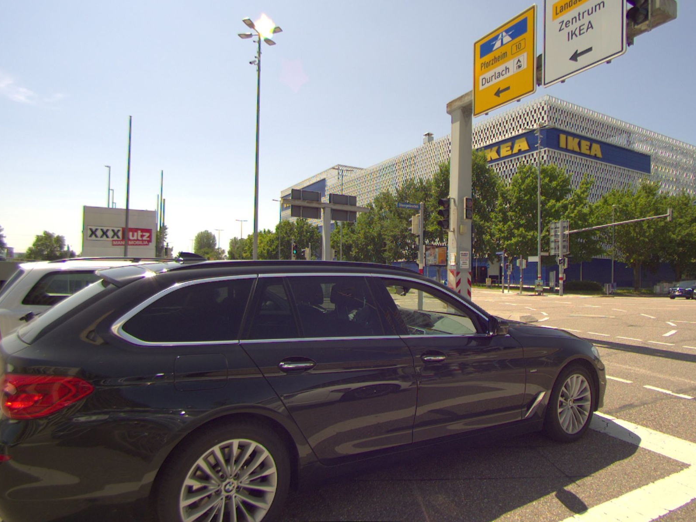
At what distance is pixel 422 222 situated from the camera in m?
68.4

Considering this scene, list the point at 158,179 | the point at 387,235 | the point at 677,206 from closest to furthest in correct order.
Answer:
1. the point at 158,179
2. the point at 677,206
3. the point at 387,235

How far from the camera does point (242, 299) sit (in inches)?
96.3

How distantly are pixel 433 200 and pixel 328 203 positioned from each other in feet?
132

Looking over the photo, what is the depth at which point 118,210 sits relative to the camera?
33549 millimetres

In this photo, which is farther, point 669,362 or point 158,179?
point 158,179

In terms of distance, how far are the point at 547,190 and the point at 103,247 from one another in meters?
47.3

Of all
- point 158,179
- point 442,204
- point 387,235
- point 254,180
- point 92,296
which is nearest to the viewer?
point 92,296

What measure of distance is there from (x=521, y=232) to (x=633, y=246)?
54.5ft

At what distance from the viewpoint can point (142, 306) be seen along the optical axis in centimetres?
218

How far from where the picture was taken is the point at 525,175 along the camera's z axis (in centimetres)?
5340

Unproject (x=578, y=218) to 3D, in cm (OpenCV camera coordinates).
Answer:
(2585, -458, 4749)

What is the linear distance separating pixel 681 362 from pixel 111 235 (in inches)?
1405

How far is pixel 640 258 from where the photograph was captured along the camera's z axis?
2326 inches

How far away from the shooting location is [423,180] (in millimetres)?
76311

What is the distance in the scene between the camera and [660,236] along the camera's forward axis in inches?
2079

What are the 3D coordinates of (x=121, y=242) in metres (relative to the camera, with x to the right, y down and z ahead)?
(-17.57, -1.40, 33.59)

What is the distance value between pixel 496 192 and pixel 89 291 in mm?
57640

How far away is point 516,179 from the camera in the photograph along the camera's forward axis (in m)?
54.5

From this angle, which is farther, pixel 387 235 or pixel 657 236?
pixel 387 235

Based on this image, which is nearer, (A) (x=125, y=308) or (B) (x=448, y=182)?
(A) (x=125, y=308)

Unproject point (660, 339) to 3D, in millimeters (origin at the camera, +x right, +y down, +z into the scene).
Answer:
(6474, 1566, 8731)

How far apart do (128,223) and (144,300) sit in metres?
35.5
